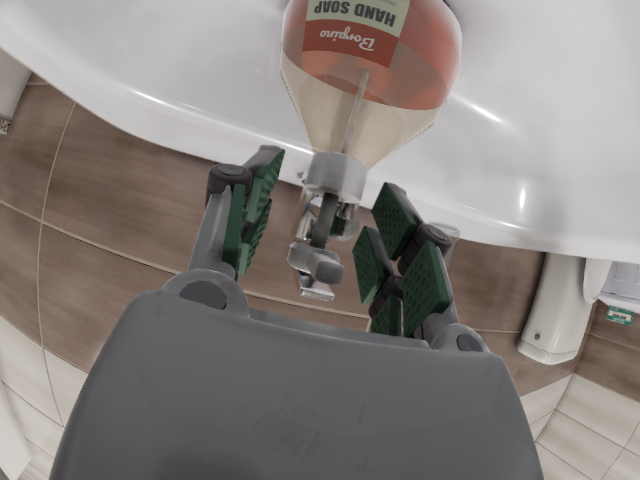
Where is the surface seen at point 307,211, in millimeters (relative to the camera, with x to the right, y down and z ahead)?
(-13, -29, 258)

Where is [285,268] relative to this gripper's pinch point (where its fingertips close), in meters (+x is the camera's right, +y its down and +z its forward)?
(-0.049, 0.051, 0.222)

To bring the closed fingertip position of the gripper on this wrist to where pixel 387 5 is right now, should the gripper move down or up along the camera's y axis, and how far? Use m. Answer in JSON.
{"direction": "up", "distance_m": 0.111}

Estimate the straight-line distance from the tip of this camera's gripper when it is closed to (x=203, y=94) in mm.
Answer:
158

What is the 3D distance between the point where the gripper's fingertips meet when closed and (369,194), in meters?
0.19

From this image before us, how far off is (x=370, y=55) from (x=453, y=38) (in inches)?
2.78

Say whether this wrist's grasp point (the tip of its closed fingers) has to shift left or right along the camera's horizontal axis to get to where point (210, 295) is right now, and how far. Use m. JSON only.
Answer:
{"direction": "left", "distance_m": 0.019}

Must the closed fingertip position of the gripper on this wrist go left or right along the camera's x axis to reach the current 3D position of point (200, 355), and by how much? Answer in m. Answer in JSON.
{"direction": "left", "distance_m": 0.017}

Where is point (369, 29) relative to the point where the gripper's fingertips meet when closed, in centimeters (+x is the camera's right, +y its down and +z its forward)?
(2.3, -9.1, -3.8)

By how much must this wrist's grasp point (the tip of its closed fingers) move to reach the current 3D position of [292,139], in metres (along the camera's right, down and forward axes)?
(-0.025, -0.079, 0.084)

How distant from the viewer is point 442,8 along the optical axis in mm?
96

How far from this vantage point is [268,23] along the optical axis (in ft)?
0.52

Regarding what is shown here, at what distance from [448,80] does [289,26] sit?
96 mm

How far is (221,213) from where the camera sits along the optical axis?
0.06 m

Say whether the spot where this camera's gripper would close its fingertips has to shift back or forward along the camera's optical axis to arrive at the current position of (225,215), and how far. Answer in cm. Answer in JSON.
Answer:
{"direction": "back", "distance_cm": 6.8}

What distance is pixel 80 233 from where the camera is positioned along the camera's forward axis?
0.27 meters

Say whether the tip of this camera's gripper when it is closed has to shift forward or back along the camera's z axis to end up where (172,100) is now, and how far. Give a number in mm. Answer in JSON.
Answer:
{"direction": "forward", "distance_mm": 35}

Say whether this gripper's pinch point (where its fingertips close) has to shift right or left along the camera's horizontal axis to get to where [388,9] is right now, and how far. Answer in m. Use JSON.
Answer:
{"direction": "right", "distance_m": 0.034}

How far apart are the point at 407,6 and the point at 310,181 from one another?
11.4cm

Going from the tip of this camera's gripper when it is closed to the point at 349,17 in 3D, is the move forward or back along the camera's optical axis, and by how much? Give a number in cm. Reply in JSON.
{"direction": "back", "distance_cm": 3.9}
